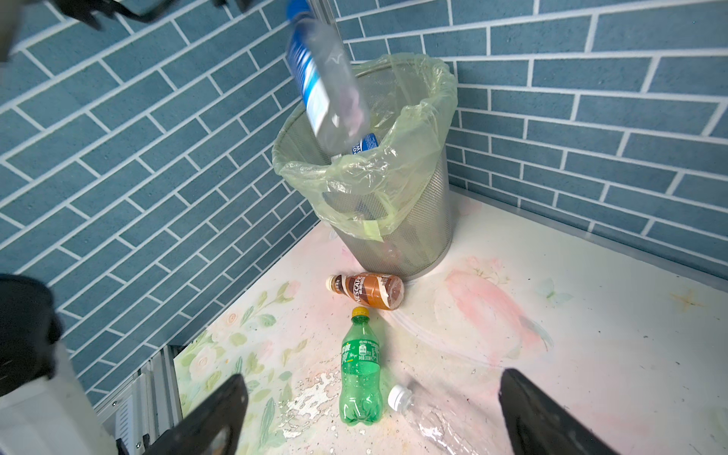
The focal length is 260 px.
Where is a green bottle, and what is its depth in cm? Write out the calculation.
Position in the image: (360, 400)
Opposite edges: (341, 366), (379, 366)
Span in pixels = 379 - 341 = 38 px
Actual span ~ 5.7 cm
Distance = focal length * actual span / span in pixels = 260 * 5.7 / 38 = 39.0 cm
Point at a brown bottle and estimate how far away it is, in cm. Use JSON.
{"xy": [375, 289], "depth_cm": 44.6}
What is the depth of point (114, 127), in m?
0.440
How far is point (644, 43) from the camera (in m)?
0.269
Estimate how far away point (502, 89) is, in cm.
40.6
